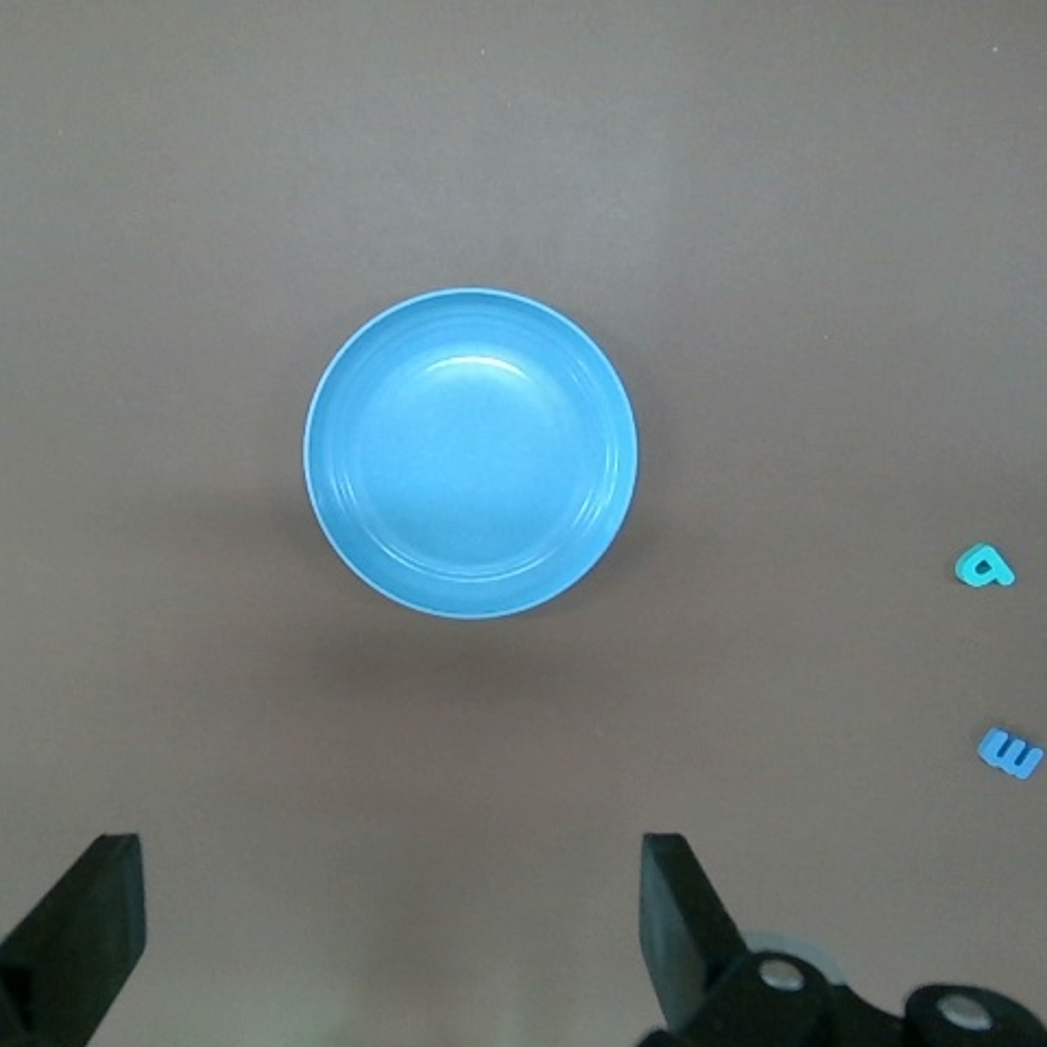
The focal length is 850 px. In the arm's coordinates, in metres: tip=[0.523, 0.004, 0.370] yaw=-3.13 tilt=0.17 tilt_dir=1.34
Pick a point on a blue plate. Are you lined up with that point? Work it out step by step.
Blue plate: pixel (474, 454)
Spot straight below the gripper: (455, 481)
Offset right in the image ≈ 0.012 m
Offset up in the image ≈ 0.016 m
Image right, in the arm's axes = (cos(yaw), sin(yaw)) = (cos(-3.13), sin(-3.13)) = (-1.000, -0.012)
Image up, in the arm's axes = (-sin(yaw), cos(yaw)) = (0.012, -1.000)
Move = offset right * image right + offset up * image up = 0.012 * (-1.000, -0.012) + 0.016 * (0.012, -1.000) = (-0.012, -0.016) m
Goal = tip + move = (0.523, 0.004) + (-0.012, -0.016) = (0.511, -0.012) m
Length of the move = sqrt((-0.012)^2 + (-0.016)^2) = 0.02000 m
Lined up (within 0.02 m)? 0.02000 >= 0.02, so no
